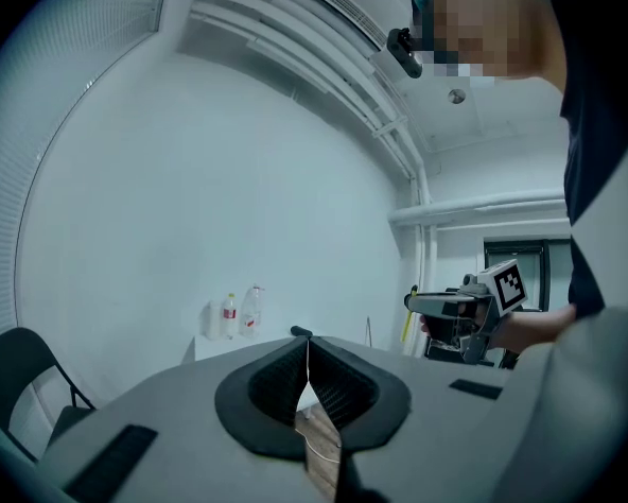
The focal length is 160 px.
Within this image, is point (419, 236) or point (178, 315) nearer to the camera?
point (178, 315)

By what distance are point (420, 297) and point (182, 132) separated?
1.268 meters

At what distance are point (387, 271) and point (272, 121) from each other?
2.076m

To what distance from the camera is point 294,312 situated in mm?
1064

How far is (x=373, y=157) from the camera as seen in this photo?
2.047 meters

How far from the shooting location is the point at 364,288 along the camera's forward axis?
5.379 feet

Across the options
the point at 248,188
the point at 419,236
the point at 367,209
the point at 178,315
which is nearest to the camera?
the point at 178,315

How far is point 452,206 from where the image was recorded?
148.8 cm

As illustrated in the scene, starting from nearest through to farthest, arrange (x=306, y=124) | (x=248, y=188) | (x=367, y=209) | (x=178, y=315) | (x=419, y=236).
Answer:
(x=178, y=315) → (x=248, y=188) → (x=306, y=124) → (x=367, y=209) → (x=419, y=236)

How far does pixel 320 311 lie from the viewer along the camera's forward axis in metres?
1.224

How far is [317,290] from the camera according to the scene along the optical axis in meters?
1.214

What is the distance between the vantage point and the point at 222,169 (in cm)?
80.0

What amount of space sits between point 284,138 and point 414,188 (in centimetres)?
202.4

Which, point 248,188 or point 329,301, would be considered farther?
point 329,301

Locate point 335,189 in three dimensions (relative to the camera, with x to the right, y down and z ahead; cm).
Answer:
(20.3, -57.6, 143.1)

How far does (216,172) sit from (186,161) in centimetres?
18.5

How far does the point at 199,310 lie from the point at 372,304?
5.567ft

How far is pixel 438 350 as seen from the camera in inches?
54.69

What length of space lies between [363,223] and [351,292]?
29.39 inches

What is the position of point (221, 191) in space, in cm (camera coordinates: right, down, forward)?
(-52.0, -34.5, 79.8)

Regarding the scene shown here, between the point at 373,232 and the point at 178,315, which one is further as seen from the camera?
the point at 373,232

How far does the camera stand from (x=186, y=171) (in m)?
0.669

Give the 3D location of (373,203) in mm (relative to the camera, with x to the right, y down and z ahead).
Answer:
(741, -599, 1889)
